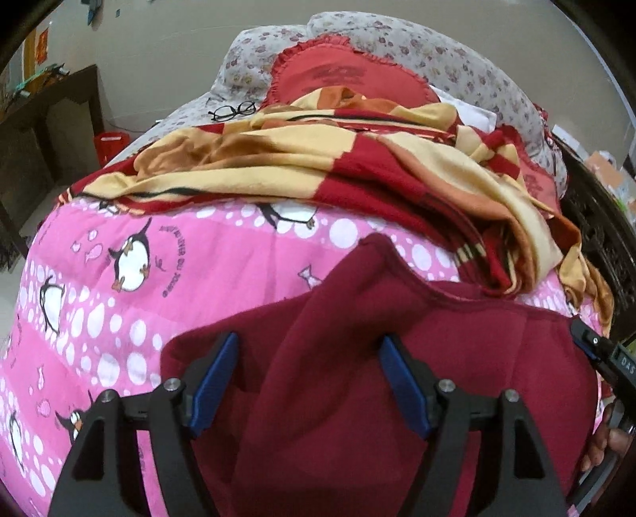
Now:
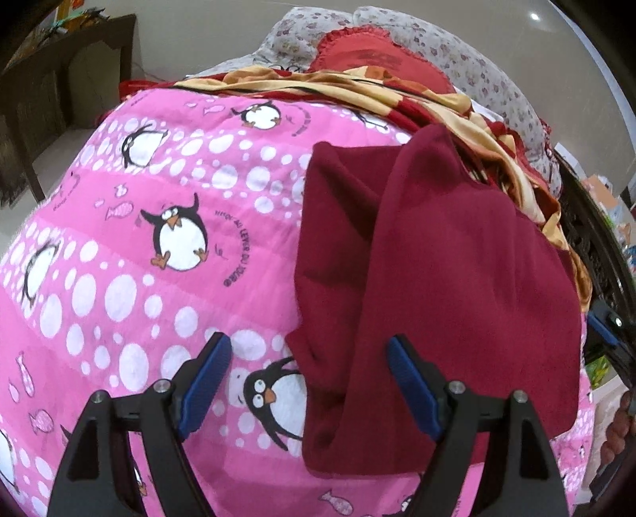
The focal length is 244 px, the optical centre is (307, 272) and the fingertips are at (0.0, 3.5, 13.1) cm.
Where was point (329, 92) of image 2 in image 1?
[217, 186]
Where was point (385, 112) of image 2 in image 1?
[310, 192]
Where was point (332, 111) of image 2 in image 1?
[225, 219]
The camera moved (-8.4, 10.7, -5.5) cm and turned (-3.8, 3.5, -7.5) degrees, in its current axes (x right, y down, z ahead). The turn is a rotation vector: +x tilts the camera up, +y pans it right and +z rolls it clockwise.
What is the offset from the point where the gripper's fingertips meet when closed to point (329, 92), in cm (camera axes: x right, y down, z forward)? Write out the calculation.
In image 1: (217, 186)
Lens distortion: too large to triangulate
Depth ~ 20.1 cm
Right of the camera ~ 2.3 cm
Down from the camera ~ -18.5 cm
Offset = (right, down, depth) - fingertips = (2.3, -18.5, 20.1) - (0.0, 3.5, 13.1) = (2.3, -22.0, 7.0) cm
Between the fingers? no
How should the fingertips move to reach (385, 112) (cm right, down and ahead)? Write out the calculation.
In image 1: (310, 192)
Lens distortion: too large to triangulate
Depth ~ 21.1 cm
Right of the camera ~ 8.4 cm
Down from the camera ~ -17.1 cm
Offset = (right, down, depth) - fingertips = (8.4, -17.1, 21.1) - (0.0, 3.5, 13.1) = (8.4, -20.6, 8.0) cm
Between the fingers? no
